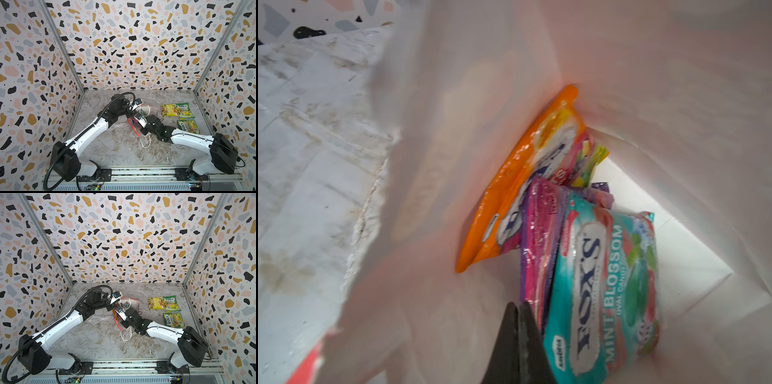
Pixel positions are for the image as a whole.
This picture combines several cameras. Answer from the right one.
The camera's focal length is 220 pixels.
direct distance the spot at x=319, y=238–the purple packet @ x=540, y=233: 23 centimeters.
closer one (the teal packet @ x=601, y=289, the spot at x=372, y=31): The teal packet @ x=601, y=289.
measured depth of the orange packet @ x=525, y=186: 15 centimeters.
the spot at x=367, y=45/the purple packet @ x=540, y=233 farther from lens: The spot at x=367, y=45.
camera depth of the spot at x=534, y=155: 14 centimeters.
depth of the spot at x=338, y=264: 22 centimeters.
